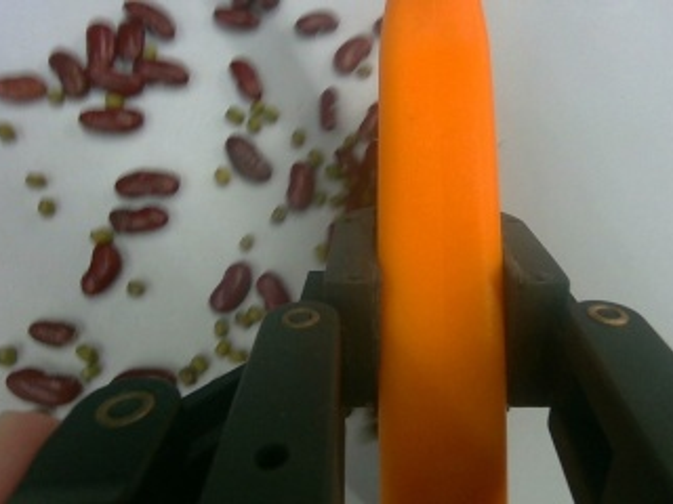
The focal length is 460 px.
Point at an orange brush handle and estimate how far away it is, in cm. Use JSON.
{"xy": [440, 423], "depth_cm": 6.5}
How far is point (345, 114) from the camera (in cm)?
15.6
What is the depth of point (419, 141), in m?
0.07
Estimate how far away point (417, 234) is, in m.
0.07
